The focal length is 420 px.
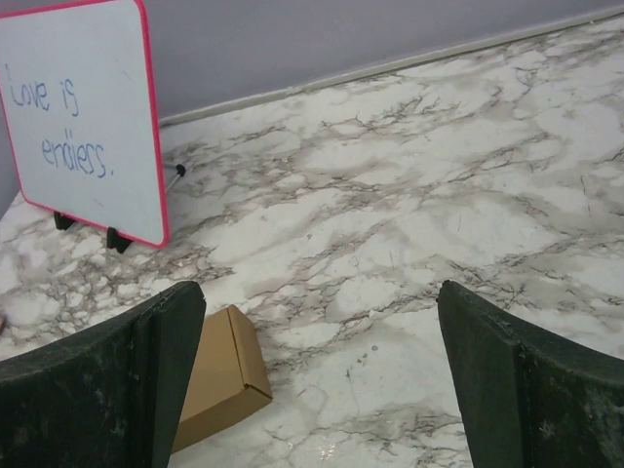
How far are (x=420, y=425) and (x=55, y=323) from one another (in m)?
0.514

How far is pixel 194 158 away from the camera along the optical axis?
2.301ft

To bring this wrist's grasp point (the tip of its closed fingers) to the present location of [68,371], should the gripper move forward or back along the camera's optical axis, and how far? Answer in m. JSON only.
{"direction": "back", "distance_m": 0.071}

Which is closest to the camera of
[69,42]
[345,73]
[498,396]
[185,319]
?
[498,396]

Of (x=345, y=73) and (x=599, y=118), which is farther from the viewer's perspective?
(x=345, y=73)

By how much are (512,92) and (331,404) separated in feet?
1.431

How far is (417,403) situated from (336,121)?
40.8 centimetres

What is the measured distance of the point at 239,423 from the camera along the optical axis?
1.376 feet

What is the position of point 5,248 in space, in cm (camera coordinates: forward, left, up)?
(76.1, 53.5, -2.5)

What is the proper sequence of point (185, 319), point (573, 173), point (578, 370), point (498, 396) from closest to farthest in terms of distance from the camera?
point (578, 370)
point (498, 396)
point (185, 319)
point (573, 173)

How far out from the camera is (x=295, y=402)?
0.409 m

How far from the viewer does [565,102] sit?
486 mm

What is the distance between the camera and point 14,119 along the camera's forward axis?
2.358 feet

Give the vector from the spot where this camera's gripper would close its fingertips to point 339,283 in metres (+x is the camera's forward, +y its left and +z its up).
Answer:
(0.317, -0.028, -0.034)

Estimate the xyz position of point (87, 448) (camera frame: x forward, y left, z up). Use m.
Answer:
(0.083, 0.043, -0.041)

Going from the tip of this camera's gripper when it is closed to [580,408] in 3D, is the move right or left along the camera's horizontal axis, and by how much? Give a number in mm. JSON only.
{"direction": "right", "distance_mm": 37}

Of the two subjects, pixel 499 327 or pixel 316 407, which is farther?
pixel 316 407

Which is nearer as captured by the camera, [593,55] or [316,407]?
[316,407]

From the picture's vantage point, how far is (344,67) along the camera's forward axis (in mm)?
687

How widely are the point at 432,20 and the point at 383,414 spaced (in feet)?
1.763

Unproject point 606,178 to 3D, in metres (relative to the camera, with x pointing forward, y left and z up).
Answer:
(0.414, -0.302, 0.056)

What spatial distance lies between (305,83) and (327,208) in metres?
0.285

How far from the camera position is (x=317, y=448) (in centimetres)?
37.8

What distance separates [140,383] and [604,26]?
0.677 meters

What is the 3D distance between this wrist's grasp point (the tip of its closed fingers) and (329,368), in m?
0.290

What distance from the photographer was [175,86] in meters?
0.755

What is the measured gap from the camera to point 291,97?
2.285 feet
